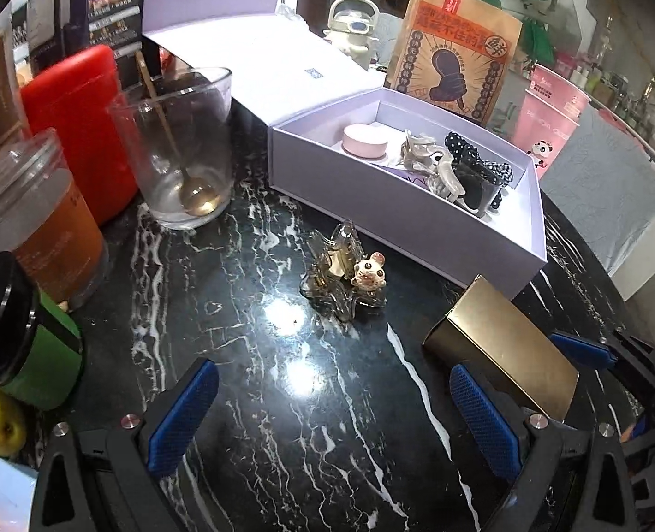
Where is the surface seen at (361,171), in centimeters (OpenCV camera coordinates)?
(2.3, -6.4, 18.4)

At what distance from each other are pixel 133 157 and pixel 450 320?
0.212 m

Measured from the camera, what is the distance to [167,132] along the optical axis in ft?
0.436

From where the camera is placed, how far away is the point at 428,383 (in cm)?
14.9

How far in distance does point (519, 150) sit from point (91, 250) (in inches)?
17.57

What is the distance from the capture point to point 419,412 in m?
0.138

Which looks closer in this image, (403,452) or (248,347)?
(403,452)

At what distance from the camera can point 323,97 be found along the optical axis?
24.4 cm

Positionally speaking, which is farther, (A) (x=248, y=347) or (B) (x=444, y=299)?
(B) (x=444, y=299)

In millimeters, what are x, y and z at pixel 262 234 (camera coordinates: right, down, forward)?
(-48, -23, 207)

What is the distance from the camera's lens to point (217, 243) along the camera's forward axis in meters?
0.197

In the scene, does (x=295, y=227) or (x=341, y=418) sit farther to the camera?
(x=295, y=227)

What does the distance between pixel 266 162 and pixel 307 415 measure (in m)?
0.236

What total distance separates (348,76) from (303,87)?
0.294 ft

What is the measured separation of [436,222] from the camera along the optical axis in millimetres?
178

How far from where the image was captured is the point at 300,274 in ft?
0.618

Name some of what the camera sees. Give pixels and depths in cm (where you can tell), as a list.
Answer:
- lilac box (401,225): 19.6 cm
- spoon (194,192): 18.0 cm
- gold box (503,350): 12.5 cm
- glass (181,151)
- small bear (370,273): 15.4 cm
- red canister (84,128)

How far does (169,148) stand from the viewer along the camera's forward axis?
0.467 ft
